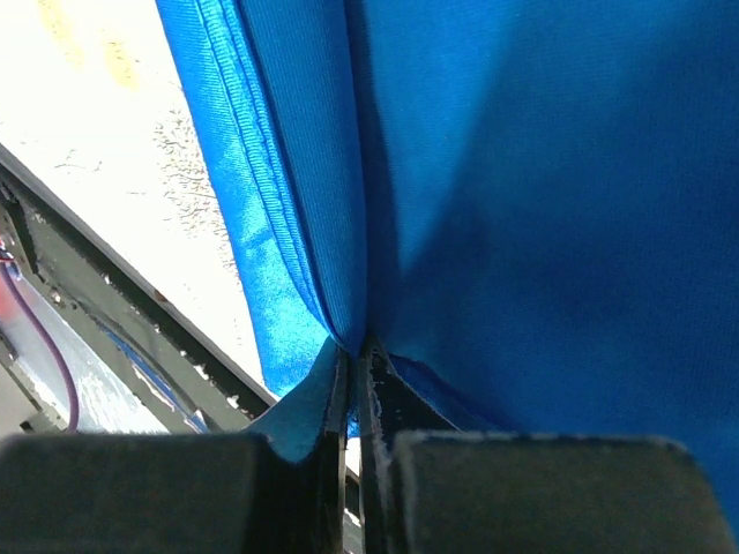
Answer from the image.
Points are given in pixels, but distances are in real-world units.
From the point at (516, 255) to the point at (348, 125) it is 5.0cm.
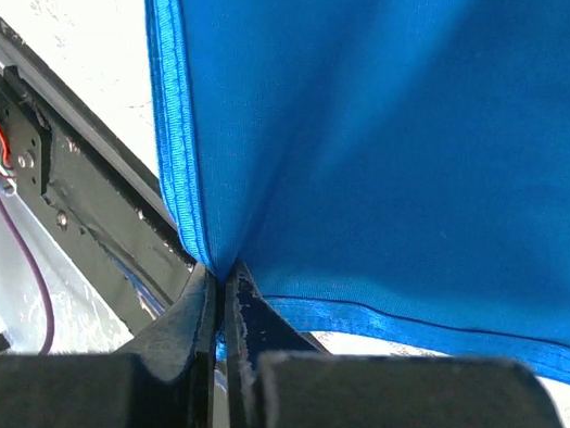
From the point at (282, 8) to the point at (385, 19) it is 3.5cm.
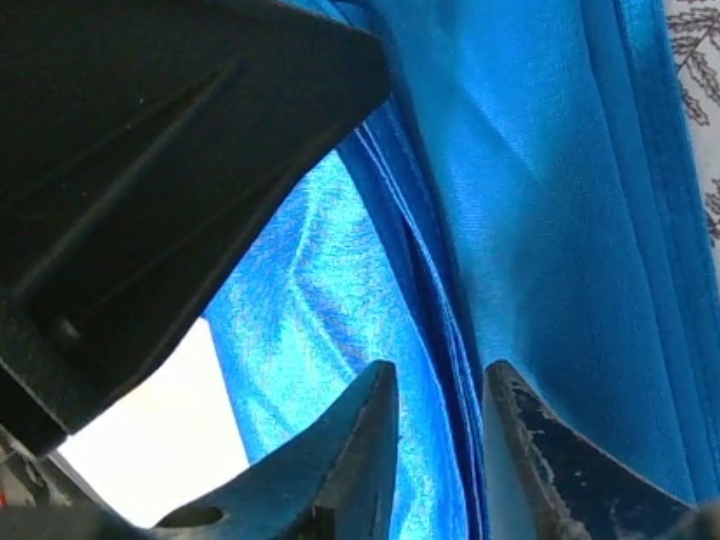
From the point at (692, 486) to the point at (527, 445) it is 6.3cm.
